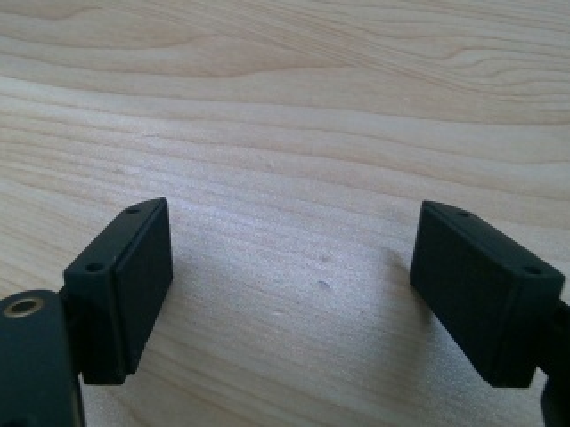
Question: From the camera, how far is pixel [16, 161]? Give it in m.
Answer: 0.117 m or so.

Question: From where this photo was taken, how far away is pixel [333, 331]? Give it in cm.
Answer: 9.8 cm, roughly.

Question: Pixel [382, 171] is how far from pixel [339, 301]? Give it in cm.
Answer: 4.5 cm

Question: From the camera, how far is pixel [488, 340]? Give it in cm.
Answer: Around 6.4 cm.

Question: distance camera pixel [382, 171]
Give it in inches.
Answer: Maybe 4.8 in.

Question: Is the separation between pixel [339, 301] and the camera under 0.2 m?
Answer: Yes.

